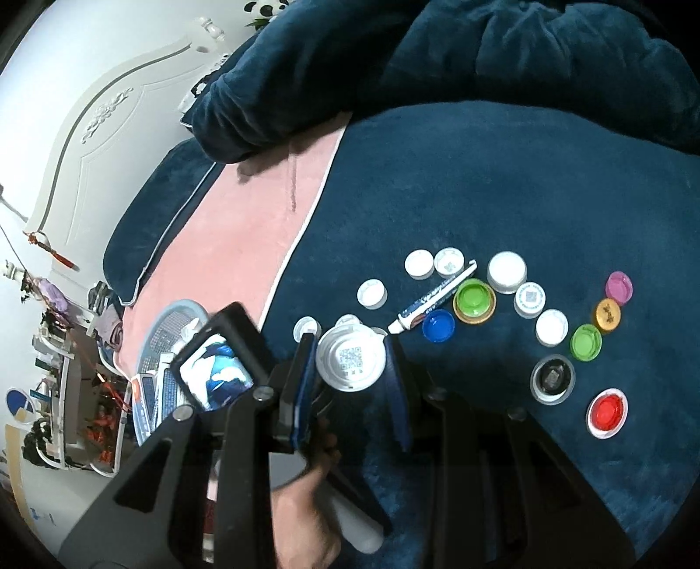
- The royal blue cap @ (439, 325) less wide than 70 mm?
- yes
- When you look at this photo, can you tell me which of the two, the white cap @ (351, 358) or the royal blue cap @ (439, 325), is positioned farther away from the camera that took it?
- the royal blue cap
- What's the camera's distance to the pink panel @ (244, 227)? Give it in mm. No need to be exact.
- 488 mm
